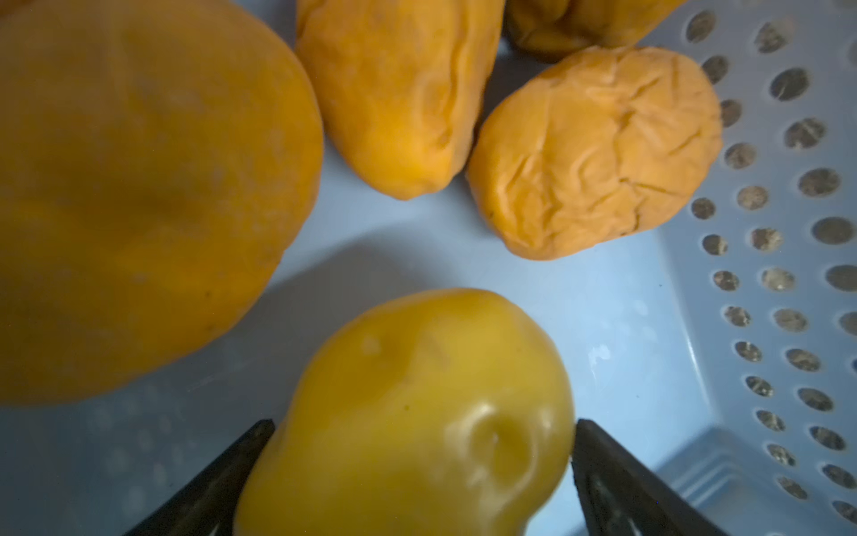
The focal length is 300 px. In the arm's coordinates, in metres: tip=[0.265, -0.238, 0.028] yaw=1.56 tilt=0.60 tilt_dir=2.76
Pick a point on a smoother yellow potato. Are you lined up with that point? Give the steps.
Smoother yellow potato: at (418, 394)
Where the gripper would land if lowered straight down: (425, 436)
Error right in the image: about -0.010 m
Error up in the image: about 0.024 m
Image right, in the arm's axes = (cos(yaw), sin(yaw)) = (cos(1.56), sin(1.56)) = (0.011, 1.000)
Image up, in the arm's axes = (-sin(yaw), cos(yaw)) = (-1.000, 0.011)
Move = error right * image right + error up * image up = -0.010 * (0.011, 1.000) + 0.024 * (-1.000, 0.011) = (-0.024, -0.010) m
New position = tip + move = (0.265, -0.238) + (-0.024, -0.010) = (0.241, -0.248) m
Distance to move = sqrt((-0.024)^2 + (-0.010)^2) = 0.026 m
Lined up (within 0.02 m)? 0.026 >= 0.02, so no
